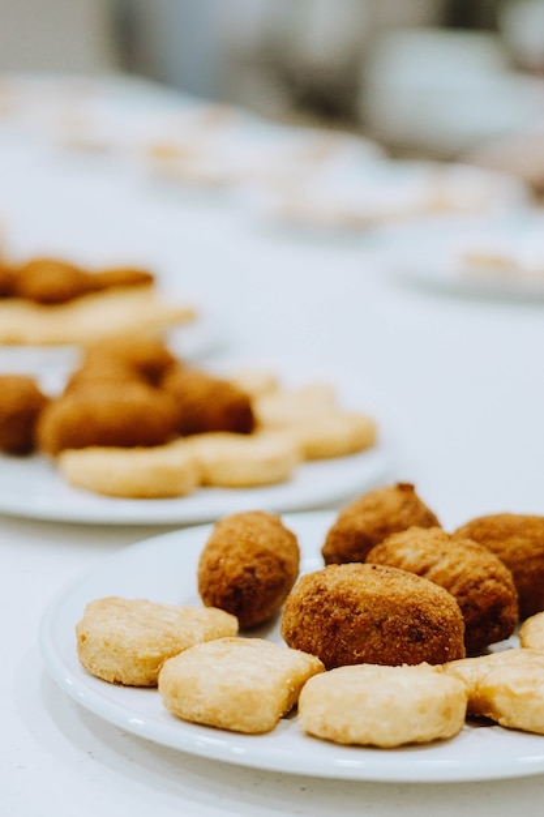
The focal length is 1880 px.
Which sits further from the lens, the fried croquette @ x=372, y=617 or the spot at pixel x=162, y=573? The spot at pixel x=162, y=573.
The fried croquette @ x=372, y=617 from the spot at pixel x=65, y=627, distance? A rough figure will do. 4 in.
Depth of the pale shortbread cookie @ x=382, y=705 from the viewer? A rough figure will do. 22 in.
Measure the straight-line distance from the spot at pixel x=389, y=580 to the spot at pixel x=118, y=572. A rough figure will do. 5 in.
